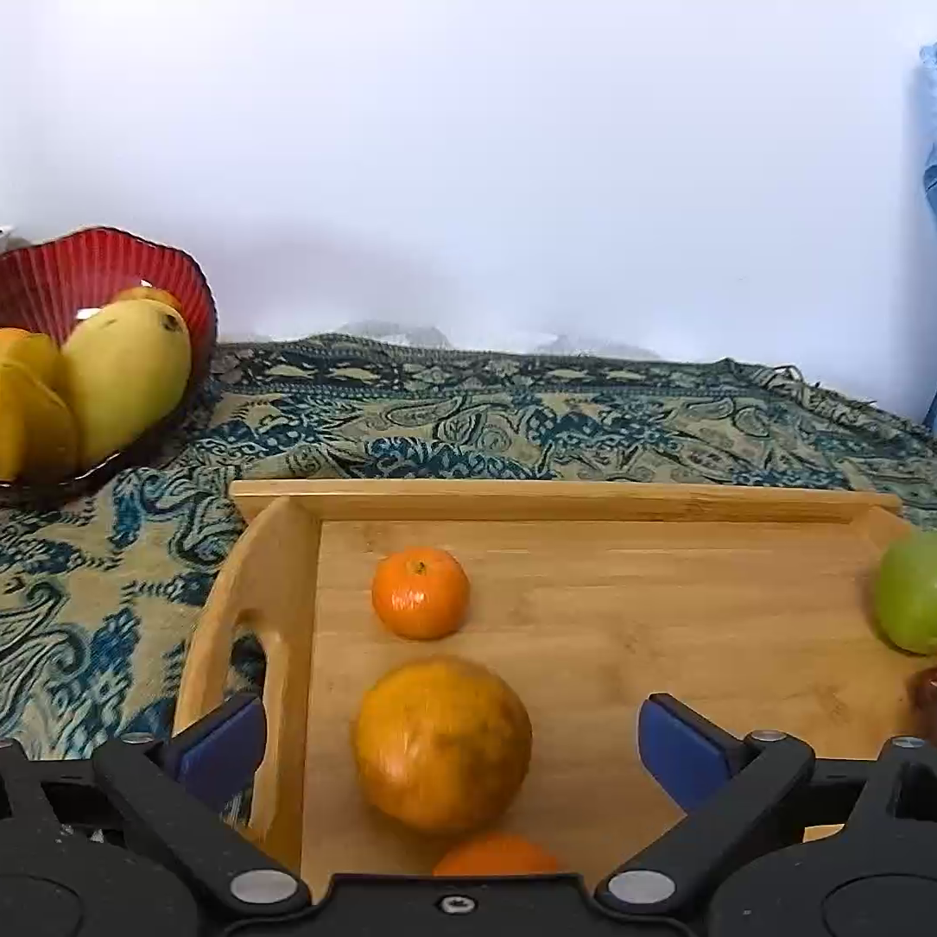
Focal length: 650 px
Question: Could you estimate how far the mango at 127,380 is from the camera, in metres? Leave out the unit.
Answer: 0.301

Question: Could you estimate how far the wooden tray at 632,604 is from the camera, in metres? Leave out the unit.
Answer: 0.272

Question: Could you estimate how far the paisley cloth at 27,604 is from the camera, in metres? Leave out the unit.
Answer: 0.255

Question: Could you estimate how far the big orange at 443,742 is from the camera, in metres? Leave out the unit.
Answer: 0.167

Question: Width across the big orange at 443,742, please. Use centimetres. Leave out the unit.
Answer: 5.2

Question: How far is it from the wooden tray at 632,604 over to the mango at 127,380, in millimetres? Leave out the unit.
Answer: 276

